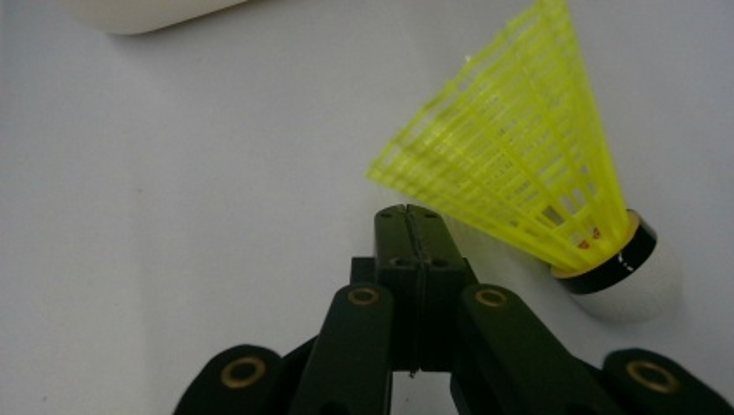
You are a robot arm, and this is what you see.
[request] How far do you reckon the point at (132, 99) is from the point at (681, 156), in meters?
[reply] 0.203
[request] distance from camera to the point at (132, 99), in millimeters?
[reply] 154
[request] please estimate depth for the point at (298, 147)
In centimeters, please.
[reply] 13.8
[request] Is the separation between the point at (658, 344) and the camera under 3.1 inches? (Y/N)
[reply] N
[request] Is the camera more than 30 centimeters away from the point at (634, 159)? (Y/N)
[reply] N
